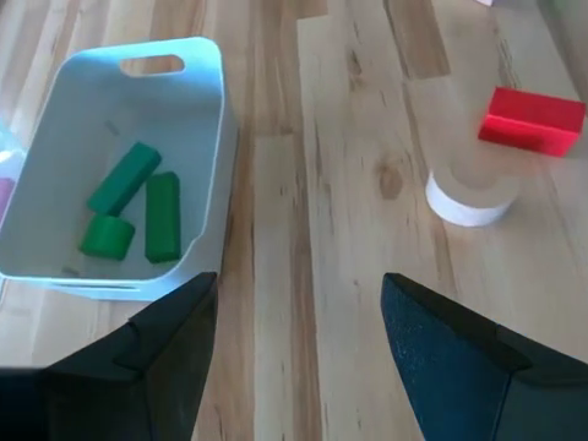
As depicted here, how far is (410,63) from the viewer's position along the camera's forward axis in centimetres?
37.1

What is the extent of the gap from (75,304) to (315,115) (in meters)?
0.260

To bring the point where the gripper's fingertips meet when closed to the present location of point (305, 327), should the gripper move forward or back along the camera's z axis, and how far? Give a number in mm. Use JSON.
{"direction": "forward", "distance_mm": 172}

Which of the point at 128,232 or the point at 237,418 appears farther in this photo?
the point at 128,232

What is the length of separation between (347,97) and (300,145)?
6.5cm

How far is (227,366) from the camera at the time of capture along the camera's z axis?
0.277m

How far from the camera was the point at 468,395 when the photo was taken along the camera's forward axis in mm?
72

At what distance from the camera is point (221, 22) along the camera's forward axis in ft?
1.412

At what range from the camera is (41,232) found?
0.907 ft

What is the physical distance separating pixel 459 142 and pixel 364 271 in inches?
5.31

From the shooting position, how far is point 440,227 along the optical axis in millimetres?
301

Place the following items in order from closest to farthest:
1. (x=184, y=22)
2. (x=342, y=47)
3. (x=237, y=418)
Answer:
(x=237, y=418), (x=342, y=47), (x=184, y=22)

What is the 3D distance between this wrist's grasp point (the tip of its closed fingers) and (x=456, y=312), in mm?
40

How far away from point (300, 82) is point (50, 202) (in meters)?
0.242

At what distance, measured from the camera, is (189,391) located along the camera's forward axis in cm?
7.8

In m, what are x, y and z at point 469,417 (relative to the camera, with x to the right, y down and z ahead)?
(0.031, 0.035, 0.072)

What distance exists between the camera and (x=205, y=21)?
0.435 metres

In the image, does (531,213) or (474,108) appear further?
(474,108)

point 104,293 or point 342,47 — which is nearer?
point 104,293

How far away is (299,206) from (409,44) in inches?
7.68

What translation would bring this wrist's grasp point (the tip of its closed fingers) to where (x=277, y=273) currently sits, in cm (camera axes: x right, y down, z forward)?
(-1.6, 2.0, 19.2)

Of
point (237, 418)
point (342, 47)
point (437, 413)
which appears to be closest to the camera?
point (437, 413)

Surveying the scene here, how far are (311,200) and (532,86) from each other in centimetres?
21.0

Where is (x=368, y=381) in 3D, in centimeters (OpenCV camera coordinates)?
(4.8, 10.6, 26.3)

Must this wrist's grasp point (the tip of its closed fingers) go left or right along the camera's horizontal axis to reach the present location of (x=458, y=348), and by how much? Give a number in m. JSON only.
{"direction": "right", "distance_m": 0.027}

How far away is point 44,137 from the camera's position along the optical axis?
0.290 m

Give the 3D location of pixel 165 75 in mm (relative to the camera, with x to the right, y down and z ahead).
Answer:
(-110, -124, 334)
